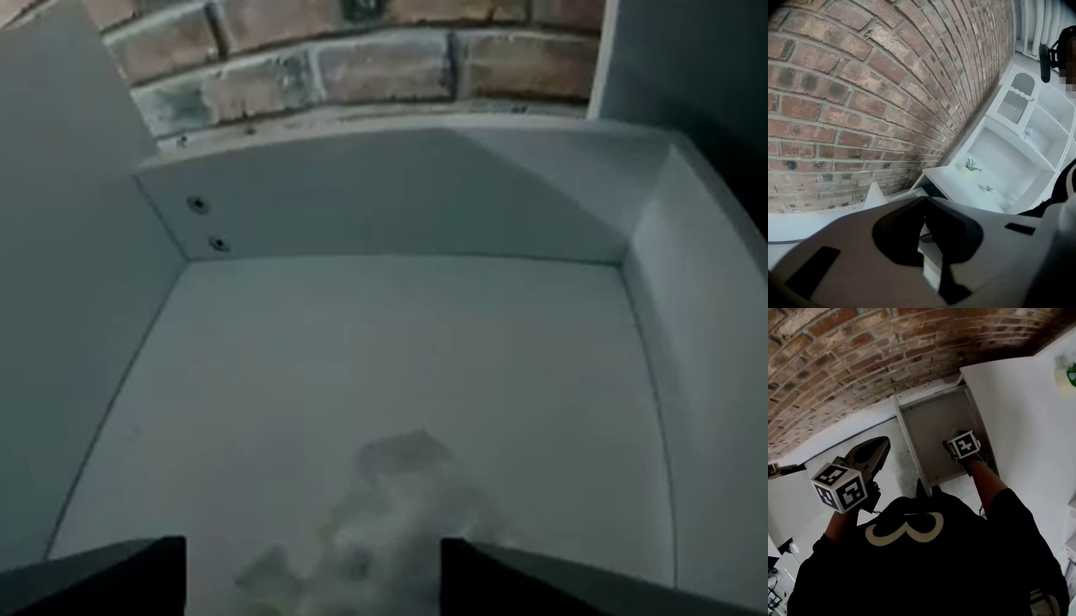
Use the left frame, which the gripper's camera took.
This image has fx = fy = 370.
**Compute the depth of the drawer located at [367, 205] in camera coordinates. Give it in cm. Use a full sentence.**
Measured from the camera, the drawer located at [367, 205] is 20.2 centimetres away.

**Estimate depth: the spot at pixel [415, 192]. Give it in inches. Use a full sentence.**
The estimated depth of the spot at pixel [415, 192] from the camera is 7.7 inches.

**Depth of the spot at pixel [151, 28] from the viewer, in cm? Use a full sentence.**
From where the picture was taken, the spot at pixel [151, 28] is about 25.3 centimetres away.

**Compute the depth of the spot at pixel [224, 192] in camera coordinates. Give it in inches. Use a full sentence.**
From the viewpoint of this photo, the spot at pixel [224, 192] is 8.0 inches away.

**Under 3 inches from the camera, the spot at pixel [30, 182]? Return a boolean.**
false

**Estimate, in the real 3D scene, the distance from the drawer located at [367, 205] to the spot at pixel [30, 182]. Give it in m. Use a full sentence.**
The straight-line distance between the drawer located at [367, 205] and the spot at pixel [30, 182] is 0.173 metres.

